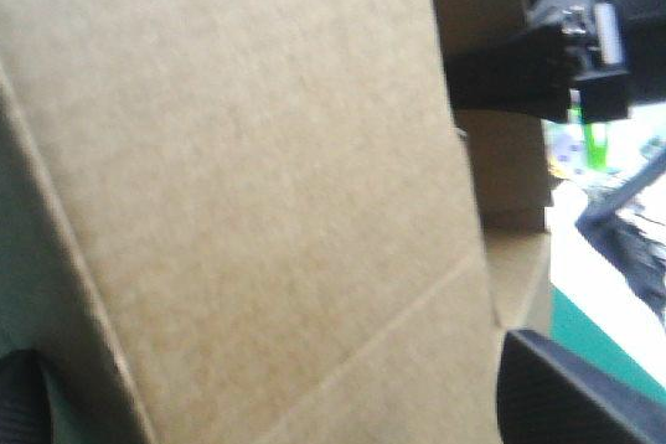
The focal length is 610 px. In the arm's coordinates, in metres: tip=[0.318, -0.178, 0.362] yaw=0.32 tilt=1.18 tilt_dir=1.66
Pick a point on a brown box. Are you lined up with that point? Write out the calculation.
Brown box: pixel (179, 176)
Going straight down, the gripper lands at: (272, 384)
Gap right in the image ≈ -0.032 m
Gap up in the image ≈ 0.017 m
Image right, in the arm's axes = (cos(yaw), sin(yaw)) = (cos(0.32), sin(0.32)) = (0.949, 0.315)
Image up, in the arm's axes = (-sin(yaw), cos(yaw)) = (-0.315, 0.949)
Move = gap right × image right + gap up × image up = -0.032 × (0.949, 0.315) + 0.017 × (-0.315, 0.949) = (-0.036, 0.006) m
Goal = tip + move = (0.318, -0.178) + (-0.036, 0.006) = (0.282, -0.172) m
Distance to move = √((-0.036)² + 0.006²) = 0.036 m
Lined up (within 0.02 m)? 0.036 ≥ 0.02, so no
